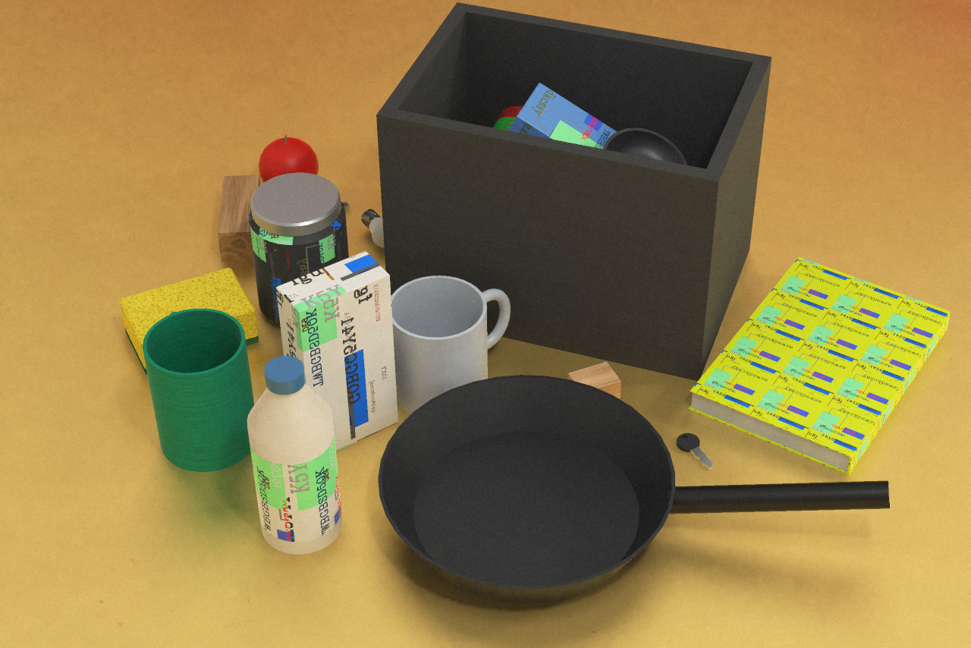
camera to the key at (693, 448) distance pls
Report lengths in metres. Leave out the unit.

1.47

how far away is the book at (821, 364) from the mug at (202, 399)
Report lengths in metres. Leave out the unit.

0.54

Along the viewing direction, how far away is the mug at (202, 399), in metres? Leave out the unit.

1.40

